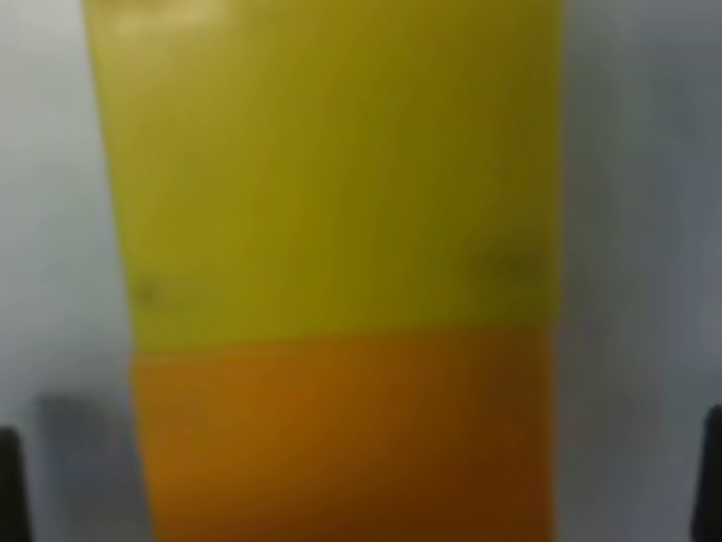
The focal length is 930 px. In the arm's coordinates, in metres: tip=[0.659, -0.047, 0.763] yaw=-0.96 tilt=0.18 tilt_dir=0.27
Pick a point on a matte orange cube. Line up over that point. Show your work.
Matte orange cube: at (342, 466)
Spot straight below the gripper: (349, 477)
Error right in the picture ≈ -0.002 m
Error up in the picture ≈ 0.009 m
Picture right, in the arm's axes = (cos(yaw), sin(yaw)) = (cos(-0.96), sin(-0.96)) = (0.574, -0.819)
Picture up, in the arm's axes = (-sin(yaw), cos(yaw)) = (0.819, 0.574)
Move = error right × picture right + error up × picture up = -0.002 × (0.574, -0.819) + 0.009 × (0.819, 0.574) = (0.006, 0.007) m
New position = tip + move = (0.659, -0.047) + (0.006, 0.007) = (0.665, -0.040) m
Length of the move = √(0.006² + 0.007²) = 0.009 m
Lined up to begin with (within 0.02 m)? 0.009 < 0.02, so yes
